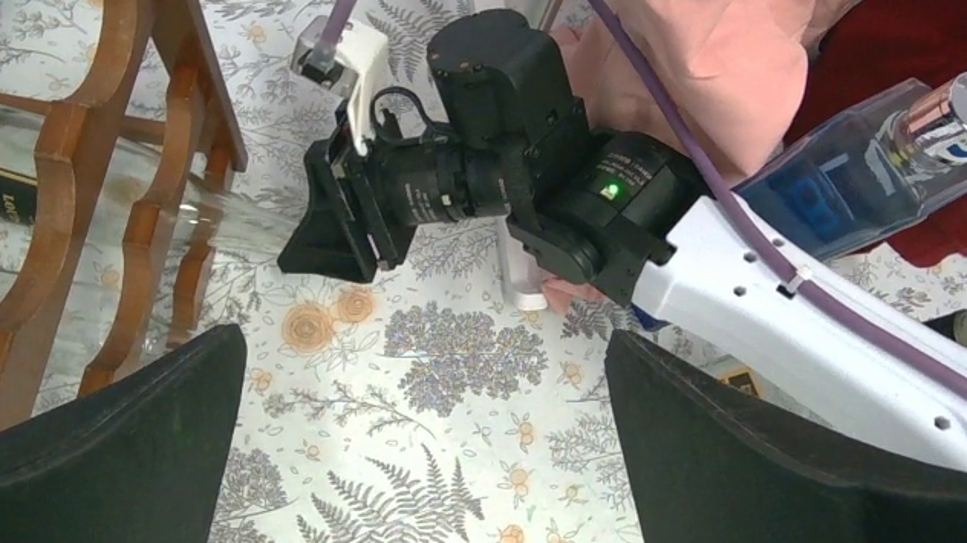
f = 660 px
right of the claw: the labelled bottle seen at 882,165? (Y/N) Y.
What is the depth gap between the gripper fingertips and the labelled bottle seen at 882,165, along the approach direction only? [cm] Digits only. 14.5
